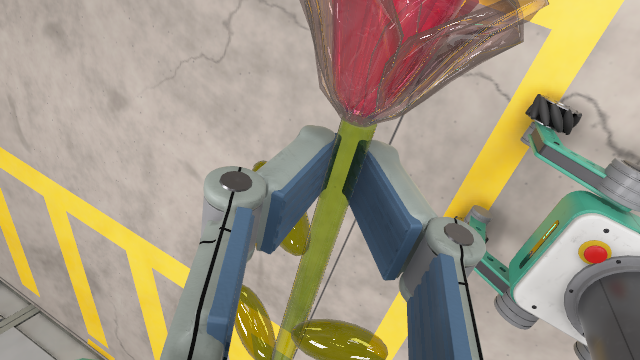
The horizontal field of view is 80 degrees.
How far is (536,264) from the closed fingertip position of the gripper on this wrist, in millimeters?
717

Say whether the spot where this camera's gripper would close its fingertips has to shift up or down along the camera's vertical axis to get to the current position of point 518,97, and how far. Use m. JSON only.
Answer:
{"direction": "up", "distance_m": 0.211}

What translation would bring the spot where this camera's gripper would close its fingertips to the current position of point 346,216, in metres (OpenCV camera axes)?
(0.083, 0.126, 1.168)

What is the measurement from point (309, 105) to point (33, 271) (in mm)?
2169

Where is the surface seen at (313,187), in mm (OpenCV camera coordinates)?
(-2, 2, 120)

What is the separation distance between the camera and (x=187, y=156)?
58.90 inches

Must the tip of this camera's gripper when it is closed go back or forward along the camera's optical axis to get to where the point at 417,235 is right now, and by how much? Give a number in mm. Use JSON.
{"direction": "back", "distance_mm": 28}

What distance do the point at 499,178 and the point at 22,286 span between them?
2843 mm

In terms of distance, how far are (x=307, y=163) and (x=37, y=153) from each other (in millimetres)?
2272

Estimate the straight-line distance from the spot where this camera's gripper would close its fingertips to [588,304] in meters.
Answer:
0.700

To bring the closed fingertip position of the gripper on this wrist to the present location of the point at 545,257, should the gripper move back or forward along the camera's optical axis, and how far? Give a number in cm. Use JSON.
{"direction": "forward", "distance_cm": 56.4}

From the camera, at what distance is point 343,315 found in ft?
4.730

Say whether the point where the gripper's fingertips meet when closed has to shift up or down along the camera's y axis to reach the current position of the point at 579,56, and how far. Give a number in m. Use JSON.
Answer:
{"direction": "up", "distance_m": 0.291}

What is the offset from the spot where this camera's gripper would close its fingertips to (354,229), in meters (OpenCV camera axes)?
(0.111, 0.171, 1.172)

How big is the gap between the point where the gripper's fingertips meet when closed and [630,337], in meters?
0.605

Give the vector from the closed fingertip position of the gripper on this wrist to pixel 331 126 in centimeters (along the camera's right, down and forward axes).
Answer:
(3.0, -16.9, 108.2)

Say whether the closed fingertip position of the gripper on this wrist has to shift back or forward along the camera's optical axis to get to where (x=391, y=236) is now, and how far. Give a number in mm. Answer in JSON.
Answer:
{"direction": "back", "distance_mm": 23}

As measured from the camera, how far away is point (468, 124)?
1.044 m

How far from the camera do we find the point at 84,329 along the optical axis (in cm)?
228.0

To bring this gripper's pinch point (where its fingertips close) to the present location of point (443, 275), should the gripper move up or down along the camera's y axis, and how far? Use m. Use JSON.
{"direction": "down", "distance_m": 0.023}
